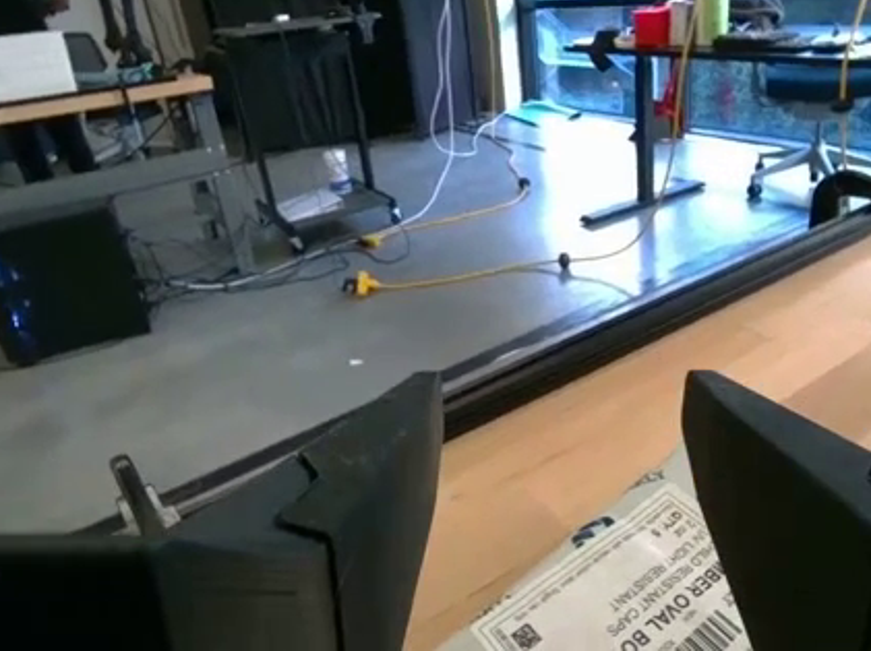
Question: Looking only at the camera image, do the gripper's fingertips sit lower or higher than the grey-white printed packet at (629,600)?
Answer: Higher.

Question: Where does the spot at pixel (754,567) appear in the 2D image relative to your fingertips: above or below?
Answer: Below.

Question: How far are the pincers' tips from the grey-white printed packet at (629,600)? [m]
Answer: 0.156 metres.

